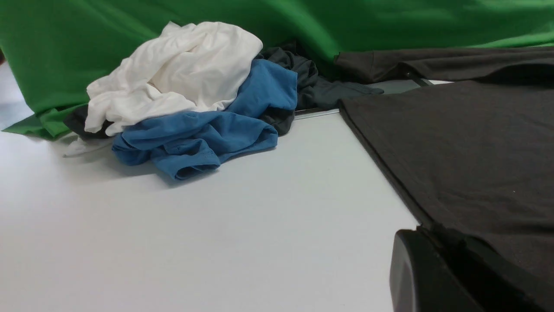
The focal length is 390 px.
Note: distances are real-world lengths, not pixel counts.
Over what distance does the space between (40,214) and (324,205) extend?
0.309 metres

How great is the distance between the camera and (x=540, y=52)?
65.3cm

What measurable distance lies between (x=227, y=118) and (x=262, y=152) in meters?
0.063

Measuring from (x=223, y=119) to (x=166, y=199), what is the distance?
126mm

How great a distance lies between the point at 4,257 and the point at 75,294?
0.354ft

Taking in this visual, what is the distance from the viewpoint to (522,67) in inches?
22.69

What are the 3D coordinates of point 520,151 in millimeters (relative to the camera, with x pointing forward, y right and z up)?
(438, 271, 11)

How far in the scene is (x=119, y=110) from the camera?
18.62 inches

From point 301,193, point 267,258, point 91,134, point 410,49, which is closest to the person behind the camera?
point 267,258

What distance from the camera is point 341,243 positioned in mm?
347

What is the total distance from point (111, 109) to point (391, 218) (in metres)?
0.350

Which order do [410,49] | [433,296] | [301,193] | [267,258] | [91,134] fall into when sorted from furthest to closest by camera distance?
[410,49] → [91,134] → [301,193] → [267,258] → [433,296]

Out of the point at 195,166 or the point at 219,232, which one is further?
the point at 195,166

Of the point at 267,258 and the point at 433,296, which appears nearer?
the point at 433,296

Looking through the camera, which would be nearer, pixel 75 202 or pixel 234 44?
pixel 75 202

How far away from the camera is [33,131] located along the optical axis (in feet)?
1.976

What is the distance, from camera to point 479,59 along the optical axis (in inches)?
25.35

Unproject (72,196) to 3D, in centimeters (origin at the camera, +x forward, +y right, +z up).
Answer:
(45.4, -23.7, -4.1)

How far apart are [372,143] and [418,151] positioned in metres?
0.054

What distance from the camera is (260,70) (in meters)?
0.547

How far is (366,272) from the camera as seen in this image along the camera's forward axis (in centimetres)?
31.7

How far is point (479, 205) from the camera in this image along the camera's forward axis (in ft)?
1.205

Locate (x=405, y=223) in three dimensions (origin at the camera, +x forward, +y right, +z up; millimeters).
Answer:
(358, 117, -58)
